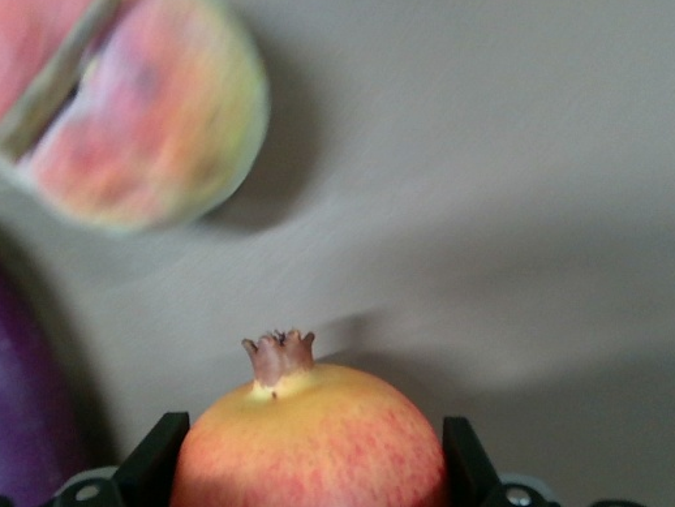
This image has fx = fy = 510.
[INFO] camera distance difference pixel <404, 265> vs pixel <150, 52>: 2 in
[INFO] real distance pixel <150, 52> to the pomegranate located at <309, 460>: 4 in
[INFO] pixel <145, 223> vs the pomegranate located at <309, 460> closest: the pomegranate located at <309, 460>
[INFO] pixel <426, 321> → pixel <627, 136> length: 4 in
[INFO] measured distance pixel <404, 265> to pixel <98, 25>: 4 in
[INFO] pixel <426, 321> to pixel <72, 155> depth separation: 2 in
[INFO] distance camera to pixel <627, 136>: 6 in
